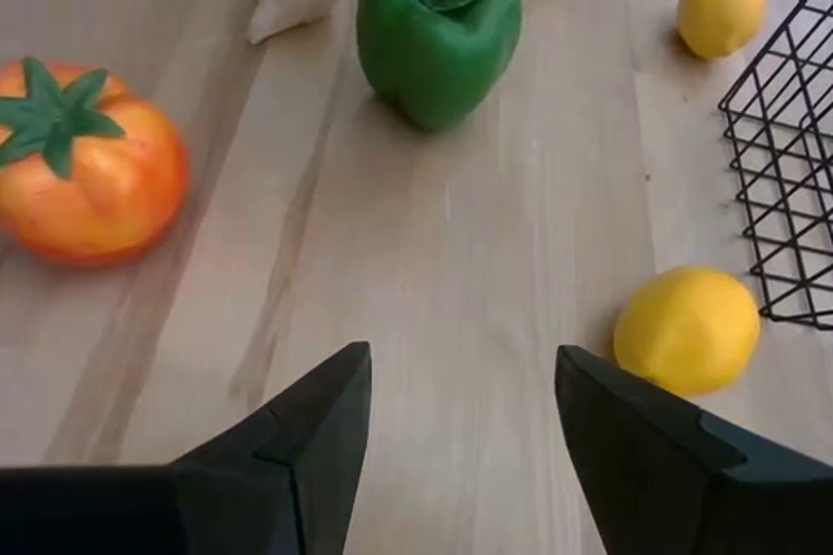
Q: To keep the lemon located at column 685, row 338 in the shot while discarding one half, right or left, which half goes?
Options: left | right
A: left
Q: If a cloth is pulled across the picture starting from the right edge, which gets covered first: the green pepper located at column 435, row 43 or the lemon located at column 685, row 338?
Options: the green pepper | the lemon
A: the lemon
